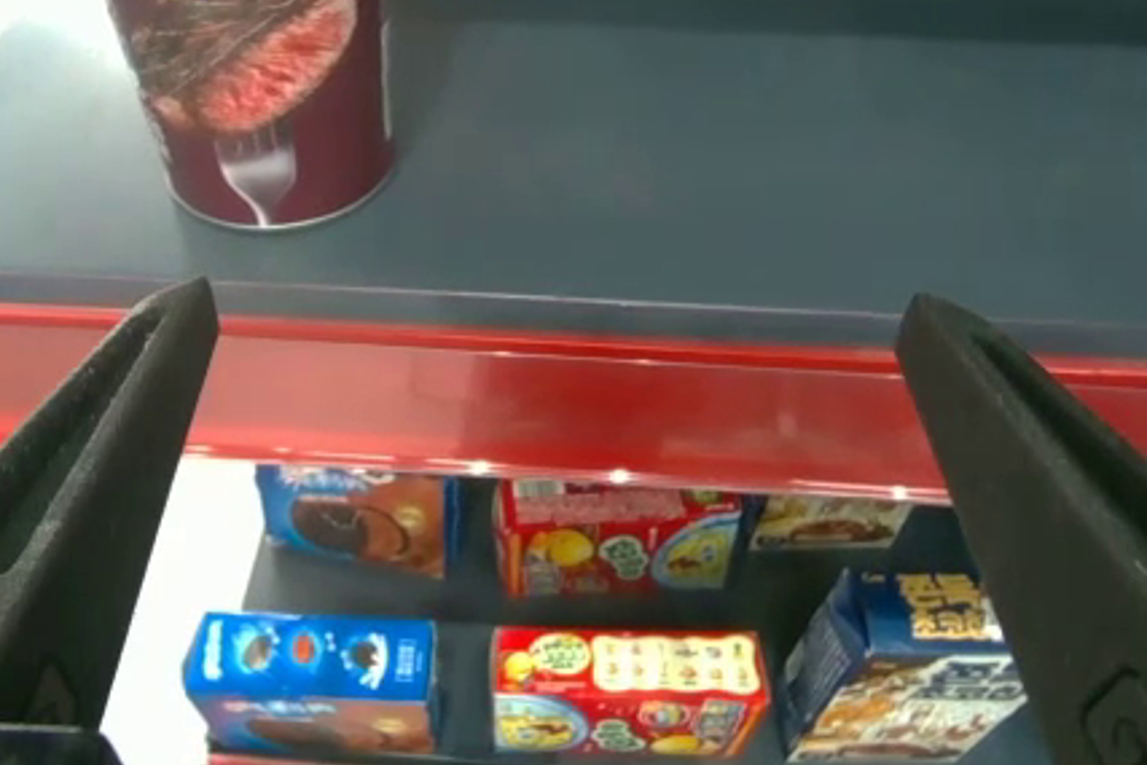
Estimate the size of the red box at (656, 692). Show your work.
Physical size ≈ 13.1 cm
Edge pixels: (495, 690), (769, 694)
Size in pixels = sqrt((769 - 495)^2 + (694 - 690)^2) = 274 px
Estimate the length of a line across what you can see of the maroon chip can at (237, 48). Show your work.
Physical size ≈ 5.8 cm
Edge pixels: (127, 55), (384, 39)
Size in pixels = sqrt((384 - 127)^2 + (55 - 39)^2) = 257 px
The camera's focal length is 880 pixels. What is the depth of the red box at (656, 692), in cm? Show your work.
Depth = focal length * physical size / size in pixels = 880 * 13.1 / 274 = 42.1 cm
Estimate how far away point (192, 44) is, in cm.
18.9
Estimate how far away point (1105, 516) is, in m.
0.086
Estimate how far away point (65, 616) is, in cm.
8.2
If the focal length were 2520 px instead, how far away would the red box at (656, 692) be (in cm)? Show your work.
Depth = focal length * physical size / size in pixels = 2520 * 13.1 / 274 = 120.5 cm
